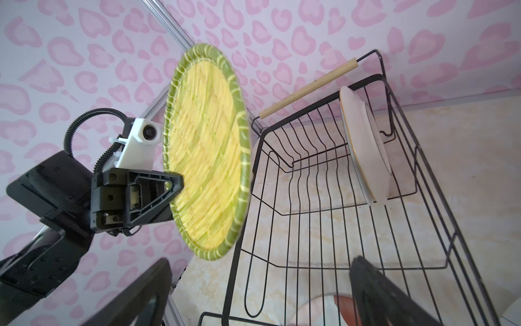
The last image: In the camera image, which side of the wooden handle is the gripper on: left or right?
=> left
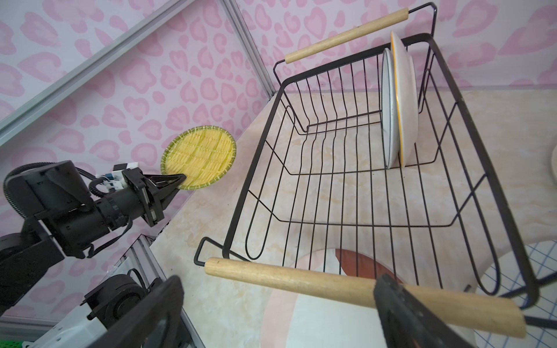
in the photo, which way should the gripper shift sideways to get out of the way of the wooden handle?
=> left
